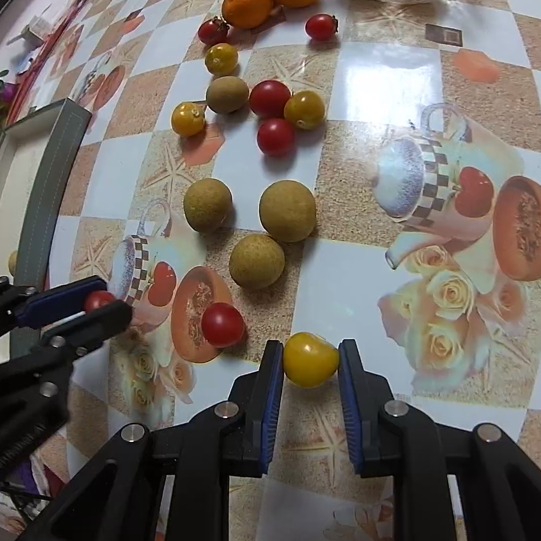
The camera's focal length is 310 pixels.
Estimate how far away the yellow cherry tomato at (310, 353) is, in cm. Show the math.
Actual span ~ 2.1 cm
Edge pixels: (310, 332), (310, 388)
Apparent span = 388 - 332 = 56 px
Distance = focal length * actual span / apparent span = 310 * 2.1 / 56 = 11.6 cm
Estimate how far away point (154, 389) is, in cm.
16.7
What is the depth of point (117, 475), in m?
0.05
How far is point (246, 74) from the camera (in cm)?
17.4
